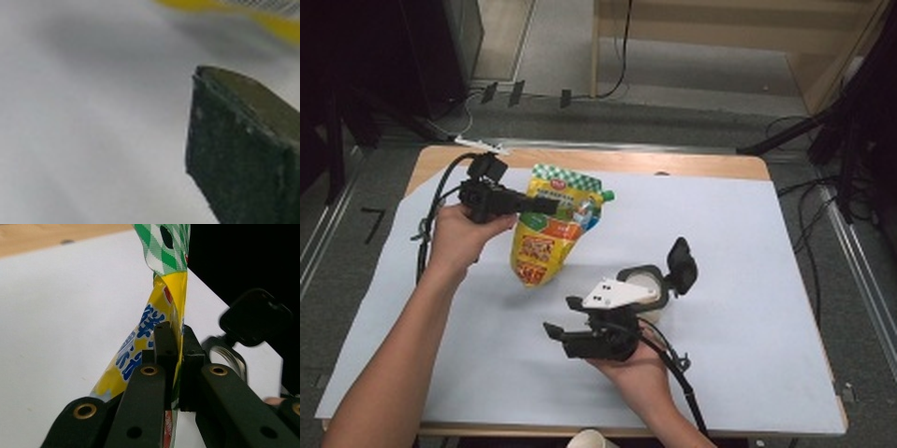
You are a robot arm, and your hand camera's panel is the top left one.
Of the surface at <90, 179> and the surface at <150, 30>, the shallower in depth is the surface at <90, 179>.
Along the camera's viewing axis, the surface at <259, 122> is 86mm out.
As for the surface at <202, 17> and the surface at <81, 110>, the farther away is the surface at <202, 17>.
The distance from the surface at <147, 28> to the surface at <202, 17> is 24mm.
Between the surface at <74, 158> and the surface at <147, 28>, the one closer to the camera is the surface at <74, 158>.
